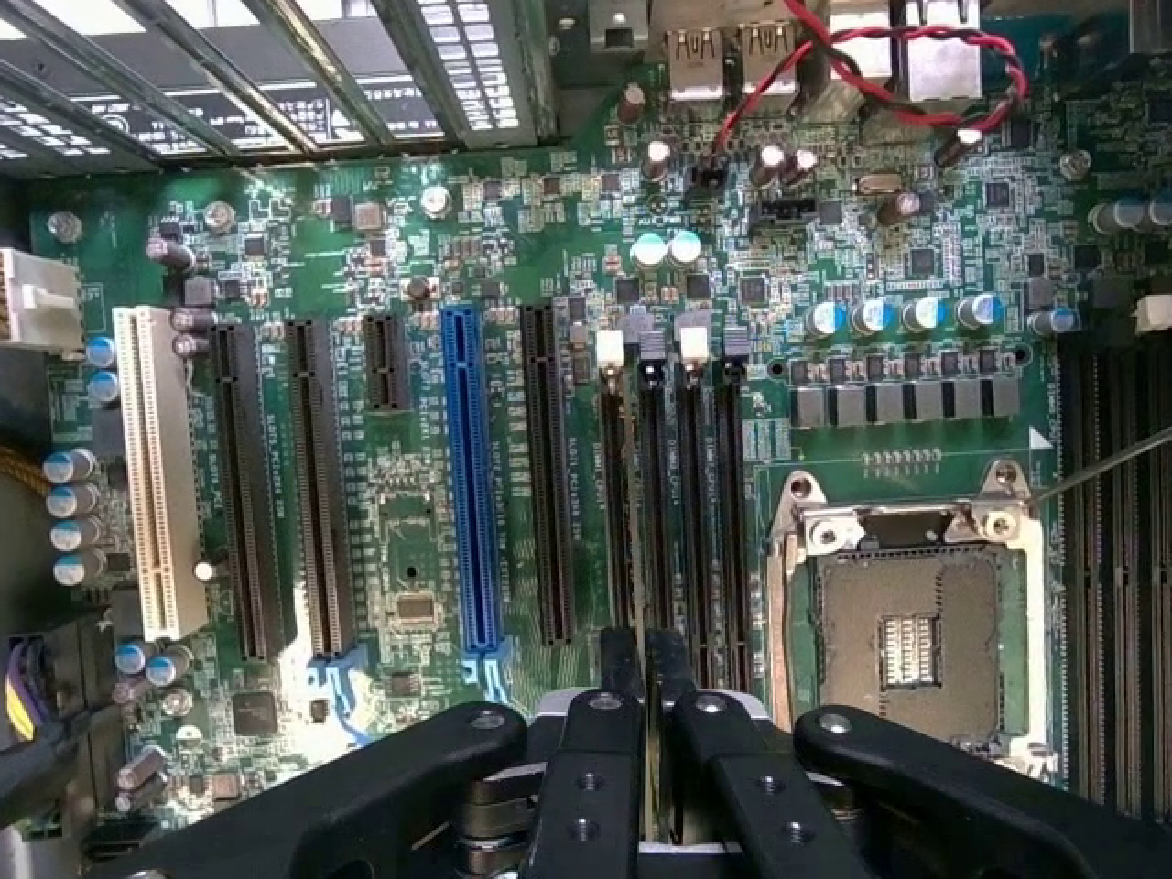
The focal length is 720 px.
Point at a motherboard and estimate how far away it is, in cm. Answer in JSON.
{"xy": [425, 420], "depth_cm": 19.8}
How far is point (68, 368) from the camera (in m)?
0.197
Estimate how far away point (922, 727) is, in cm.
20.0
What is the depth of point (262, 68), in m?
0.195
